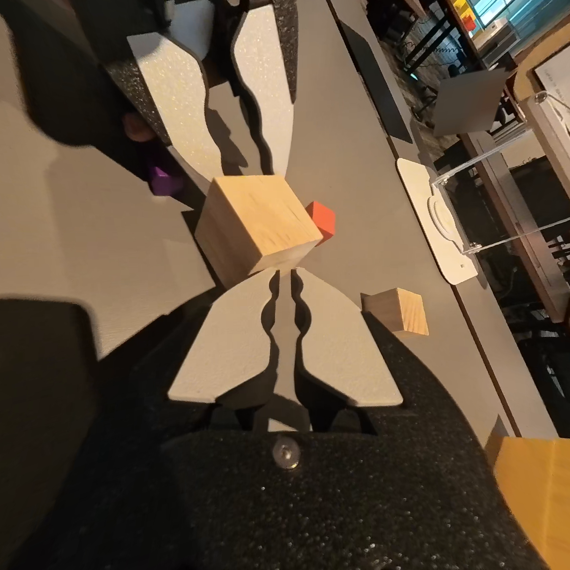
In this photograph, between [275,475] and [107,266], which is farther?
[107,266]

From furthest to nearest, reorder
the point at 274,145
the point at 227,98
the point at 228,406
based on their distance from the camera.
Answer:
the point at 227,98, the point at 274,145, the point at 228,406

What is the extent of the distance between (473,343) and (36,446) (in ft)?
1.505

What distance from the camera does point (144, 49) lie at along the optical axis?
0.341 ft

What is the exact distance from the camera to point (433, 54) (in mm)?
4366

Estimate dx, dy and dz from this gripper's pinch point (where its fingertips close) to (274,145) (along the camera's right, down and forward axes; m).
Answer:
(-0.006, -0.077, 0.006)

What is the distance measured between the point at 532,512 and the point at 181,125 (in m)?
0.414

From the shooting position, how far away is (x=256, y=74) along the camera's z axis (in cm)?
12.6

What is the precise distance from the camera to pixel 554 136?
325 mm

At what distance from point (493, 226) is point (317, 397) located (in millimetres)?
2084

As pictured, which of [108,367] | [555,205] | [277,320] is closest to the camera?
[108,367]

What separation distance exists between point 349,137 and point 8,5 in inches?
12.63

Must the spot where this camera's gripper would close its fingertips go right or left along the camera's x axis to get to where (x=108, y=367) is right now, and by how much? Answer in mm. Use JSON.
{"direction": "left", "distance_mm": 87}

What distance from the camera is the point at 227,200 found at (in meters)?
0.123

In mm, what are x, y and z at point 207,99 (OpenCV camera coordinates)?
(-40, -95, 123)

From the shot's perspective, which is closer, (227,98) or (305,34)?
(227,98)

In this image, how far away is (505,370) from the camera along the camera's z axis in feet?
1.280

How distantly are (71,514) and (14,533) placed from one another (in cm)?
9.2

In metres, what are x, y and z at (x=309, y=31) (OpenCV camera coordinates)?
(0.037, -0.388, 0.365)

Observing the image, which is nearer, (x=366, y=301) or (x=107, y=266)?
(x=107, y=266)

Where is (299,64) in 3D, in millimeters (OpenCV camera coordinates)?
(20, -292, 317)

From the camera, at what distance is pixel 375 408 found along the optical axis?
60mm

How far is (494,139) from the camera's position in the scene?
4693 mm

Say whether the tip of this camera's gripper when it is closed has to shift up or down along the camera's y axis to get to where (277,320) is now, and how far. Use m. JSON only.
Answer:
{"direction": "down", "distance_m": 0.037}

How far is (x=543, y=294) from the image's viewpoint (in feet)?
3.841

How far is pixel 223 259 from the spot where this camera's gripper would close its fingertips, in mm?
37

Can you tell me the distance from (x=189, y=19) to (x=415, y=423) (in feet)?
0.623
